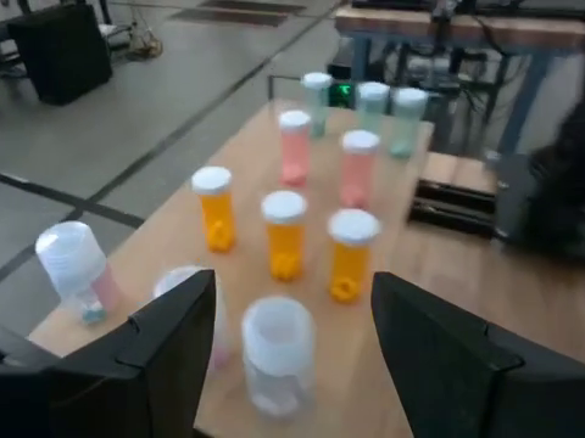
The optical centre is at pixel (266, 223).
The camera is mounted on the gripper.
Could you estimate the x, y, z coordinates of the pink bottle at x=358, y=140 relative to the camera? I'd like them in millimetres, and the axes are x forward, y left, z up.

(304, -72, 63)

